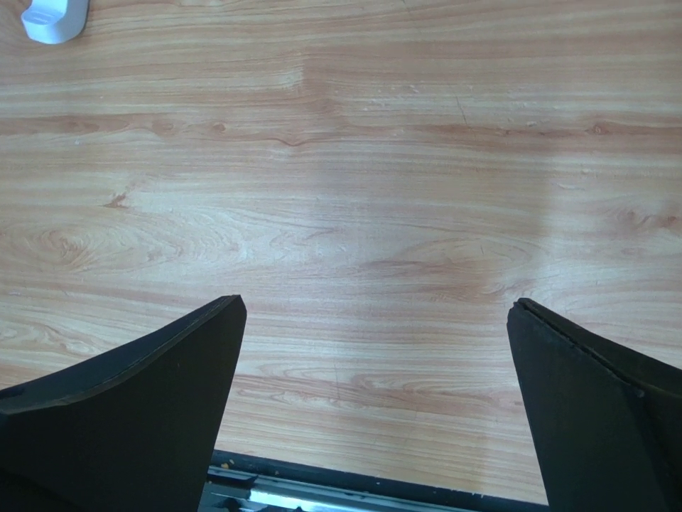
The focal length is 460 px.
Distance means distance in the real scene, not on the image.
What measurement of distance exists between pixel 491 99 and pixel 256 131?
0.167 m

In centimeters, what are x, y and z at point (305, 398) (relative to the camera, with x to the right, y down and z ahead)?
(-2.6, 11.0, 35.8)

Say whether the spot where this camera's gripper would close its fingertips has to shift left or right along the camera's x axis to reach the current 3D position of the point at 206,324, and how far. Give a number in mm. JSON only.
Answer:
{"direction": "left", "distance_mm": 46}

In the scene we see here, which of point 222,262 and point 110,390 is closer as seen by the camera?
point 110,390

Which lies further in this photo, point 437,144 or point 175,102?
point 175,102

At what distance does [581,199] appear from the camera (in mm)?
279

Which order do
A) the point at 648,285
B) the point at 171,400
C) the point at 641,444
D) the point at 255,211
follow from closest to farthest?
1. the point at 641,444
2. the point at 171,400
3. the point at 648,285
4. the point at 255,211

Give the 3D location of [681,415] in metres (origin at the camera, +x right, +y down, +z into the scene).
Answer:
(0.048, 0.023, 0.061)

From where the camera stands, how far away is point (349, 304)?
33.6 cm

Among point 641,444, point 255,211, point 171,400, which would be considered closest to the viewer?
point 641,444

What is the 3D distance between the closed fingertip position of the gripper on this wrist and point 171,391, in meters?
0.067

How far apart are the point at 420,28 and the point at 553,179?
13.2 cm

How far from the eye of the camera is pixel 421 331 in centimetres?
32.2

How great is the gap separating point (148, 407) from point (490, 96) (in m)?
0.271

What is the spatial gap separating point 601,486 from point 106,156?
404 mm

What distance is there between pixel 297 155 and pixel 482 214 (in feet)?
0.452

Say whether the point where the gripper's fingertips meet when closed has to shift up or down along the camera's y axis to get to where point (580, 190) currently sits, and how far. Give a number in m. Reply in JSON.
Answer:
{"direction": "up", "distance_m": 0.058}

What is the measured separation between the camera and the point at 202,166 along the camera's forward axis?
0.359 m

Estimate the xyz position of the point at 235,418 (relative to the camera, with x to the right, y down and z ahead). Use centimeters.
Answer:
(-8.5, 13.2, 38.0)

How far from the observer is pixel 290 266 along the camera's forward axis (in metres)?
0.347

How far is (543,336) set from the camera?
113 mm

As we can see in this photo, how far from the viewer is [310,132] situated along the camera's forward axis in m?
0.329

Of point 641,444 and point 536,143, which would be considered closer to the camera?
point 641,444

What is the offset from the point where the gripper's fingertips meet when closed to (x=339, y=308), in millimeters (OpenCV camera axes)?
(-11, 22, 190)

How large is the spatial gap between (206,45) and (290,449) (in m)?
0.316

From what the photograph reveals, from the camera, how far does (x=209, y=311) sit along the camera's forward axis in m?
0.131

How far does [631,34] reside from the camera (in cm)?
25.9
